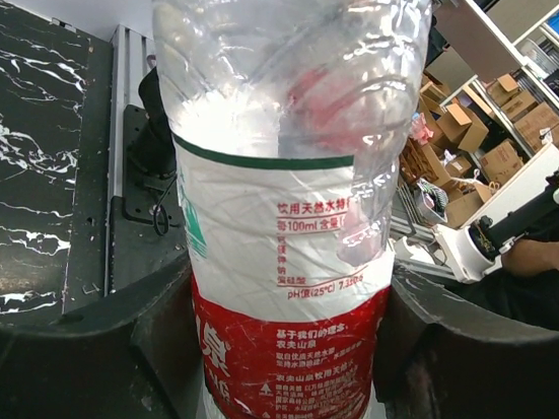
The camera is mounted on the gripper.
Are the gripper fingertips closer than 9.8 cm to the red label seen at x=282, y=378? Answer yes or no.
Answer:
yes
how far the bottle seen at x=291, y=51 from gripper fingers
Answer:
approximately 0.094 m
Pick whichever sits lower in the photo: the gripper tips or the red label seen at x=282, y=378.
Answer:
the red label seen at x=282, y=378
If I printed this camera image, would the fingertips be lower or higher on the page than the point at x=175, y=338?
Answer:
higher
